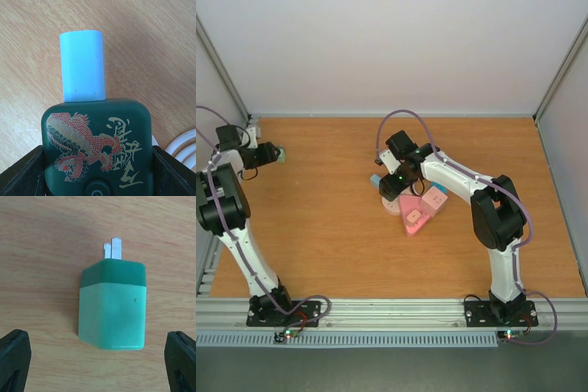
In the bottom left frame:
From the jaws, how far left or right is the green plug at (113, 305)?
0.007 m to the right, approximately.
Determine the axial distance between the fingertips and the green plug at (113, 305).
That'd be 0.018 m.
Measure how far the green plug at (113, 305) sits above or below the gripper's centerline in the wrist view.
Just 0.006 m up.
